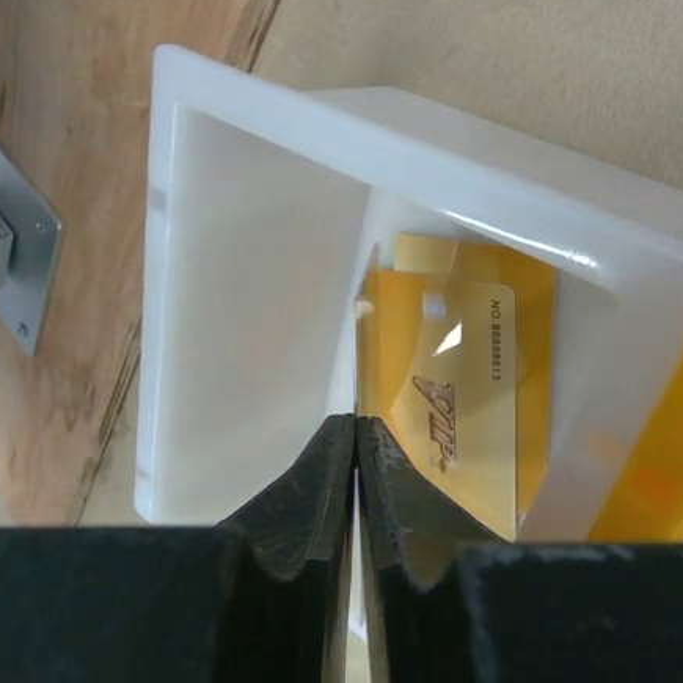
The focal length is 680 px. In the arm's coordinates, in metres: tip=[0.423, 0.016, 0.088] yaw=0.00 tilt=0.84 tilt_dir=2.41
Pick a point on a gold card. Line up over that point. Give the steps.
Gold card: at (473, 259)
Spot straight below the gripper: (509, 353)
Offset right in the picture ≈ -0.013 m
Offset up in the picture ≈ 0.026 m
Picture right, in the arm's axes = (cos(yaw), sin(yaw)) = (cos(0.00), sin(0.00)) = (1.000, 0.000)
Picture up, in the arm's axes = (-sin(yaw), cos(yaw)) = (0.000, 1.000)
Move = offset right × picture right + offset up × picture up = -0.013 × (1.000, 0.000) + 0.026 × (0.000, 1.000) = (-0.013, 0.026) m
Target = tip + move = (0.423, 0.016) + (-0.013, 0.026) = (0.410, 0.042) m
Length of the move = √((-0.013)² + 0.026²) = 0.029 m
Already lined up (within 0.02 m)? 0.029 ≥ 0.02, so no
